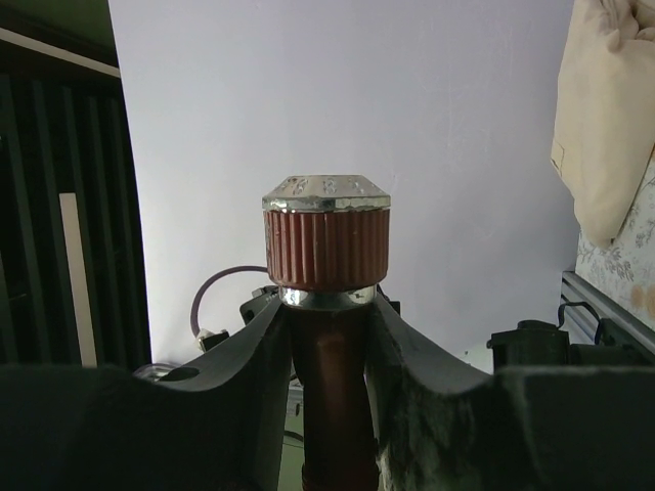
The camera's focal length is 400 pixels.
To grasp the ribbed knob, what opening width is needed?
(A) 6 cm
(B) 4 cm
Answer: (B)
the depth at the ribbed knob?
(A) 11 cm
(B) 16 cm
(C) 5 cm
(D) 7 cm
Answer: (A)
